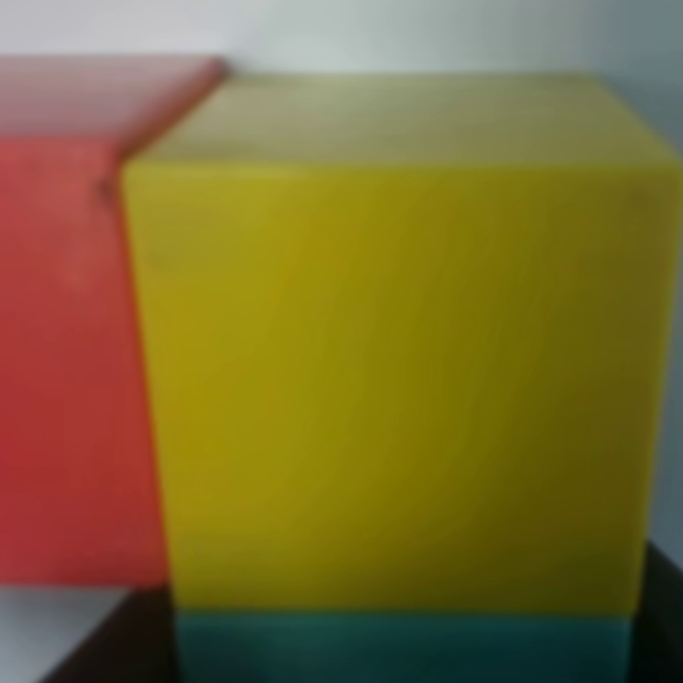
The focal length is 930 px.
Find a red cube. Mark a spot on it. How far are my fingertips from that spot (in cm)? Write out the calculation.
Where the fingertips would meet: pixel (381, 550), depth ≈ 12.0 cm
Red cube: pixel (8, 347), depth ≈ 8.0 cm
Forward = object depth − fingertip depth = 8.0 − 12.0 = -4.0 cm
Right of the fingertips ≈ -3.3 cm
Down from the fingertips ≈ -2.7 cm
Straight-line distance = √(forward² + right² + down²) = √((-4.0)² + (-3.3)² + (-2.7)²) = 5.8 cm
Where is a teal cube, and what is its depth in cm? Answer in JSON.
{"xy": [404, 646], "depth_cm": 9.1}
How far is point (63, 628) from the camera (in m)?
0.104
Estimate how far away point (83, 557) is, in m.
0.090
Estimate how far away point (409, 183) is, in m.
0.071
